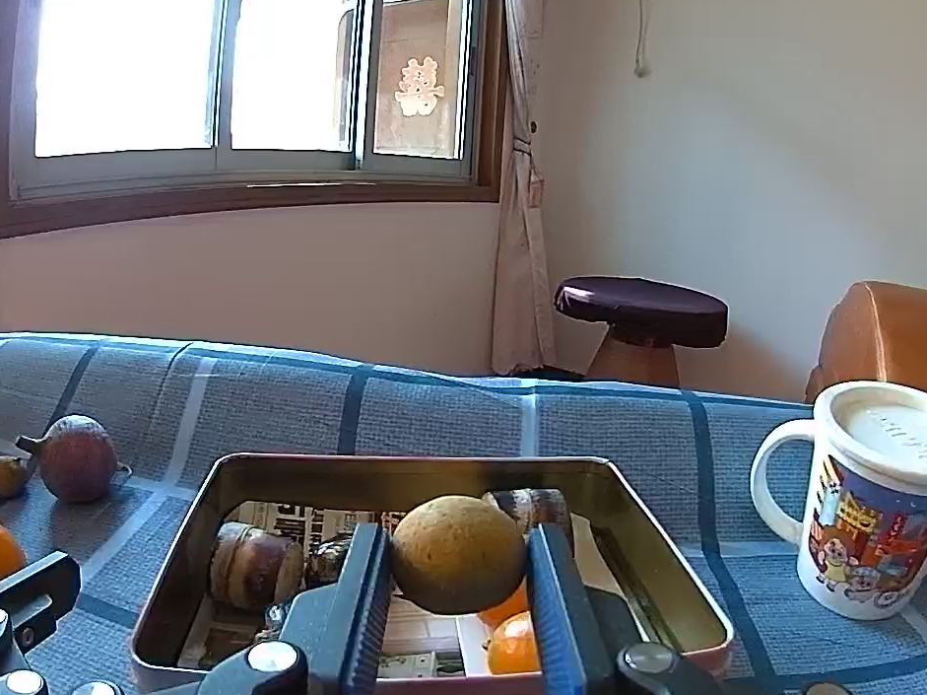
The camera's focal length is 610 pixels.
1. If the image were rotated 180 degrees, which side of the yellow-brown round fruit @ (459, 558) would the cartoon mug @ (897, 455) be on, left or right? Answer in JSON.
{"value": "left"}
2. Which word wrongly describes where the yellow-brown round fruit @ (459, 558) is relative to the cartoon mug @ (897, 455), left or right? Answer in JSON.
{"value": "right"}
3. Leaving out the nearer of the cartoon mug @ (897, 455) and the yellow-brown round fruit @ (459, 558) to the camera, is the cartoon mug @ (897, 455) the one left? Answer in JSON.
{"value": "yes"}
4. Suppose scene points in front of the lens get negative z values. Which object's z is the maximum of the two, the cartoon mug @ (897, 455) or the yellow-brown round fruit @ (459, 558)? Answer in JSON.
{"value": "the yellow-brown round fruit"}
